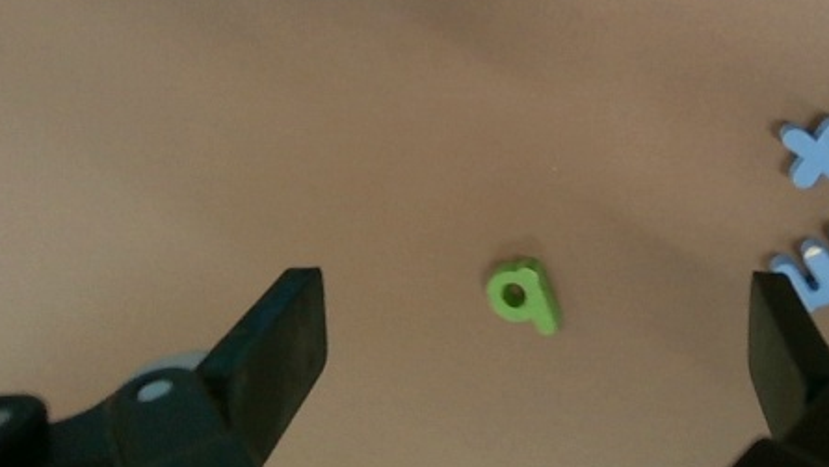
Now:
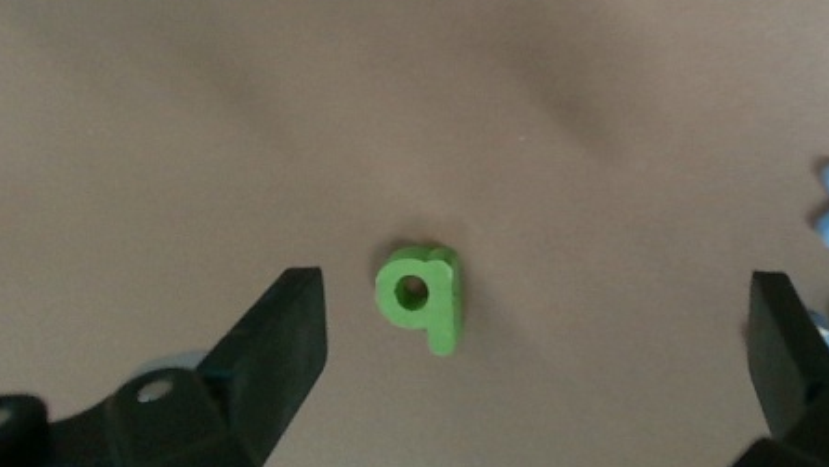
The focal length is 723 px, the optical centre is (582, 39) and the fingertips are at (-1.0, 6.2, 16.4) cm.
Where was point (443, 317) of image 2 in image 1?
[540, 307]
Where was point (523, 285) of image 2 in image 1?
[591, 271]
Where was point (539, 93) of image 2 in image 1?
[557, 131]
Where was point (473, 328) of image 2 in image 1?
[566, 310]
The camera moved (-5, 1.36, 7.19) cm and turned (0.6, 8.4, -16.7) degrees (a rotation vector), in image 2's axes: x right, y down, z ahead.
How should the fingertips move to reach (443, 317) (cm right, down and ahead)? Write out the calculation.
Match in image 1: (540, 307)
Lens distortion: small
Without the rotation = (540, 307) rotated by (-0.6, -8.4, 16.7) degrees = (353, 283)
Parallax in x = 353 − 443 = -90 px
Pixels from centre = 353 − 582 = -229 px
Depth = (focal length × move right − pixels from centre × move ahead) ÷ parallax = (723 × (-5) − (-229) × 7.19) ÷ (-90) = (-3615 − (-1646.51)) ÷ (-90) = -1968.49 ÷ (-90) = 21.9 cm
Right of the camera = (x − centre x) × depth ÷ focal length = (443 − 582) × 21.9 ÷ 723 = -4.2 cm
Down from the camera = (y − centre y) × depth ÷ focal length = (317 − 39) × 21.9 ÷ 723 = 8.4 cm
Offset = (right, down, depth) − fingertips = (-4.2, 8.4, 21.9) − (-1.0, 6.2, 16.4) = (-3.2, 2.2, 5.5) cm
Between the fingers? no
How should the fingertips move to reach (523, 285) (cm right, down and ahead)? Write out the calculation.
Match in image 1: (591, 271)
Lens distortion: small
Without the rotation = (591, 271) rotated by (-0.6, -8.4, 16.7) degrees = (416, 260)
Parallax in x = 416 − 523 = -107 px
Pixels from centre = 416 − 582 = -166 px
Depth = (focal length × move right − pixels from centre × move ahead) ÷ parallax = (723 × (-5) − (-166) × 7.19) ÷ (-107) = (-3615 − (-1193.54)) ÷ (-107) = -2421.46 ÷ (-107) = 22.6 cm
Right of the camera = (x − centre x) × depth ÷ focal length = (523 − 582) × 22.6 ÷ 723 = -1.8 cm
Down from the camera = (y − centre y) × depth ÷ focal length = (285 − 39) × 22.6 ÷ 723 = 7.7 cm
Offset = (right, down, depth) − fingertips = (-1.8, 7.7, 22.6) − (-1.0, 6.2, 16.4) = (-0.8, 1.5, 6.2) cm
Between the fingers? no
